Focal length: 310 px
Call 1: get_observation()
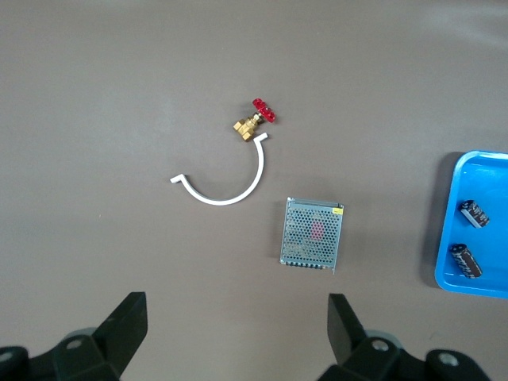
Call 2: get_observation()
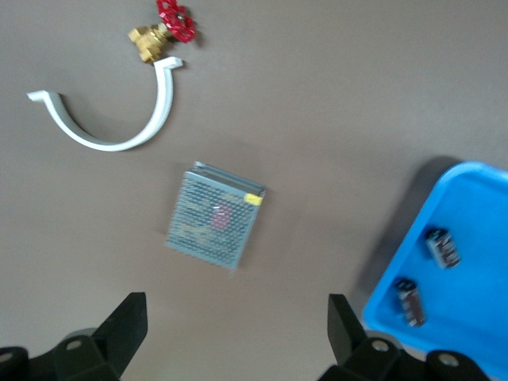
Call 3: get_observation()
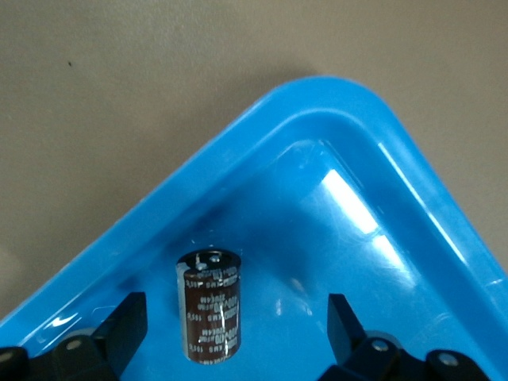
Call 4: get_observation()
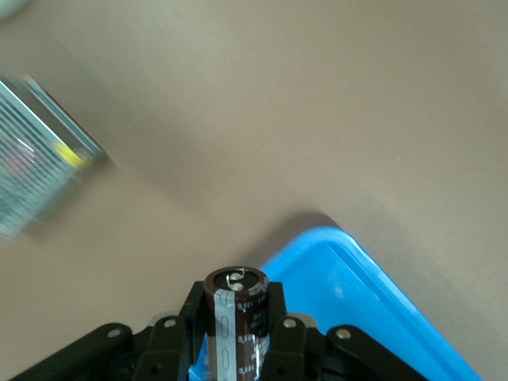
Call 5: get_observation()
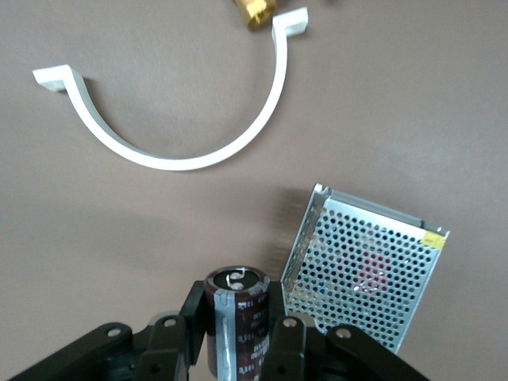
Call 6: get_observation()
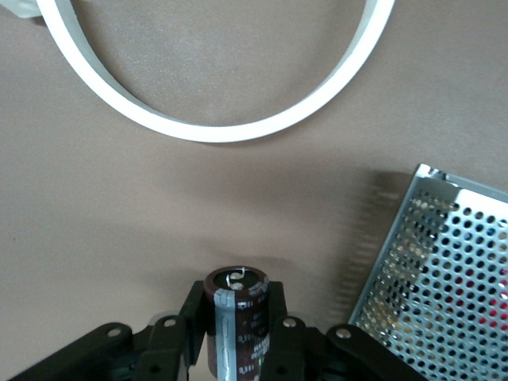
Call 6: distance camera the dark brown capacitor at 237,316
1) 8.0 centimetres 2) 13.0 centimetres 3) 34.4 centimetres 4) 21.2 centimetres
2
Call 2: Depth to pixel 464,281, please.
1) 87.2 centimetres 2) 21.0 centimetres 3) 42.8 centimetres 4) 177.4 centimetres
3
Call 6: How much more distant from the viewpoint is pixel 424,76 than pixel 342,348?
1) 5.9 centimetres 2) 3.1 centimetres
1
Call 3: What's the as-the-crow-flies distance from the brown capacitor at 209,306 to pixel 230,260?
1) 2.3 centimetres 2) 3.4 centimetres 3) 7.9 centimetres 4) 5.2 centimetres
1
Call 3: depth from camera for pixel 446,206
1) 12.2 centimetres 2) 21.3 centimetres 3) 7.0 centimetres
1
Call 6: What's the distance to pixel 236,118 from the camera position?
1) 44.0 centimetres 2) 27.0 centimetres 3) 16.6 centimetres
3
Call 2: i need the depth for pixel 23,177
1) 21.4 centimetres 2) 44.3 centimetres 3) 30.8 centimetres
2
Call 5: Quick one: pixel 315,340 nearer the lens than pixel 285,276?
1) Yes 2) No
1
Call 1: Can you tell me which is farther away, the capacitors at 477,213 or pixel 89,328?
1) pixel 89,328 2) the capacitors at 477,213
1
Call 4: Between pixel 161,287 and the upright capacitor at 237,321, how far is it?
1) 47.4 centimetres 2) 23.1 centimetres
2
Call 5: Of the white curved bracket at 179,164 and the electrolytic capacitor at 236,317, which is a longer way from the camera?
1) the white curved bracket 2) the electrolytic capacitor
1
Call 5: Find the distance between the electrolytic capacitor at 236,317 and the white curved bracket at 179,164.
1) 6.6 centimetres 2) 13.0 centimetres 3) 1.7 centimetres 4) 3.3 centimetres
2
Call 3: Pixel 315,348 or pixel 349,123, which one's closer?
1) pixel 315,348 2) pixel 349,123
2
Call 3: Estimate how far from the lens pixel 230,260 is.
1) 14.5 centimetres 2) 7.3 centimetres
1
